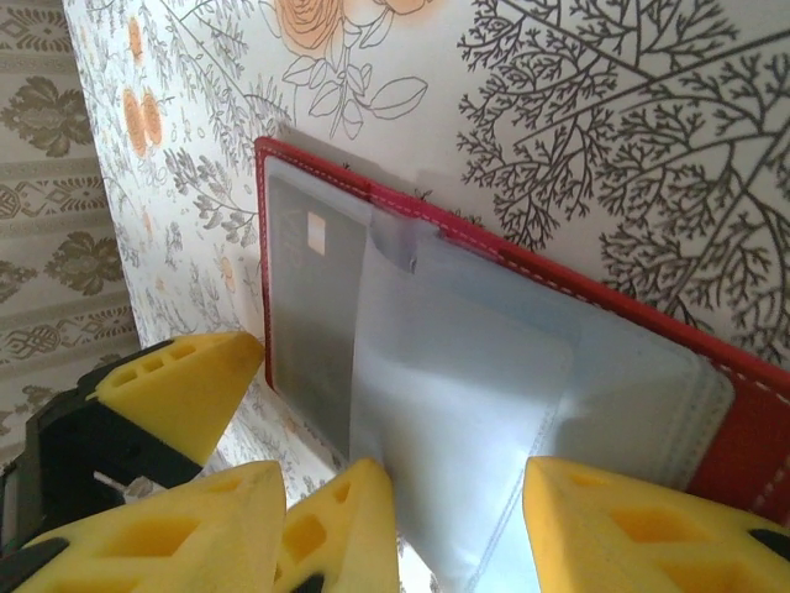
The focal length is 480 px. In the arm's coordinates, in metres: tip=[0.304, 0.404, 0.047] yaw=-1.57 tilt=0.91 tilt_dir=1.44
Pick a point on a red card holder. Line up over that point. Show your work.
Red card holder: pixel (744, 468)
Where the gripper would land: (485, 434)
Error right in the picture ≈ 0.045 m
Error up in the picture ≈ 0.016 m (measured in the arm's xy plane; from this camera angle, the point appears below the landing spot)
Picture right, in the arm's axes = (cos(yaw), sin(yaw)) = (cos(-1.57), sin(-1.57)) = (0.001, -1.000)
Picture up, in the arm's axes = (-sin(yaw), cos(yaw)) = (1.000, 0.001)
Move = error right × picture right + error up × picture up = 0.045 × (0.001, -1.000) + 0.016 × (1.000, 0.001) = (0.016, -0.045) m
Target = tip + move = (0.304, 0.404) + (0.016, -0.045) = (0.320, 0.359) m
Distance to move = √(0.016² + (-0.045)²) = 0.048 m
Lined up already (within 0.02 m)? 0.048 ≥ 0.02, so no
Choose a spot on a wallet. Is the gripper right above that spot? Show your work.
Wallet: pixel (442, 352)
Where the gripper would land: (485, 434)
Error right in the picture ≈ -0.012 m
Error up in the picture ≈ 0.016 m
Picture right, in the arm's axes = (cos(yaw), sin(yaw)) = (cos(-1.57), sin(-1.57)) = (0.001, -1.000)
Picture up, in the arm's axes = (-sin(yaw), cos(yaw)) = (1.000, 0.001)
Move = error right × picture right + error up × picture up = -0.012 × (0.001, -1.000) + 0.016 × (1.000, 0.001) = (0.016, 0.012) m
Target = tip + move = (0.304, 0.404) + (0.016, 0.012) = (0.320, 0.416) m
Distance to move = √(0.016² + 0.012²) = 0.02000 m
Lined up (within 0.02 m)? 0.02000 ≥ 0.02, so no
